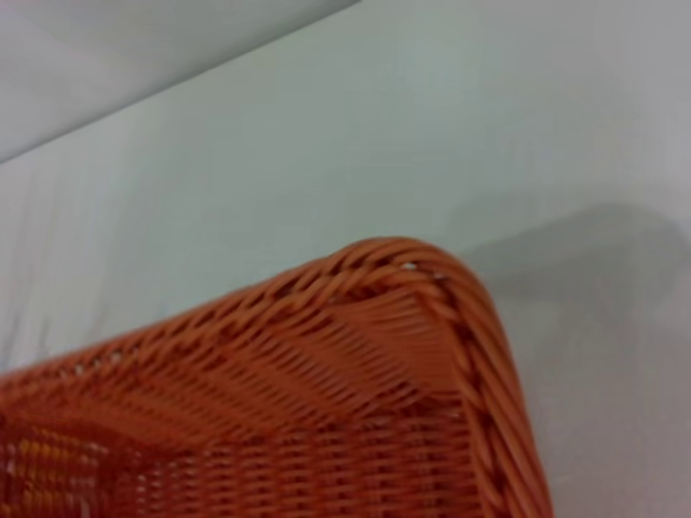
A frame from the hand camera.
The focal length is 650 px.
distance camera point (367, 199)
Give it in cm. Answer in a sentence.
Point (367, 199) has a depth from the camera of 37.9 cm.
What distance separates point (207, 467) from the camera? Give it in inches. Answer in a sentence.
Along the camera's viewing axis, point (207, 467) is 14.8 in out.
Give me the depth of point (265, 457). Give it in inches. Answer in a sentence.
Point (265, 457) appears at a camera distance of 13.9 in.
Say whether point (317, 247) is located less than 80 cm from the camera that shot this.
yes
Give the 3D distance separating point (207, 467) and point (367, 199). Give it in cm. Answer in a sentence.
In the real scene, point (207, 467) and point (367, 199) are separated by 17.9 cm, point to point.
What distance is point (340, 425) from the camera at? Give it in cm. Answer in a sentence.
Relative to the camera, point (340, 425) sits at a depth of 33.0 cm.
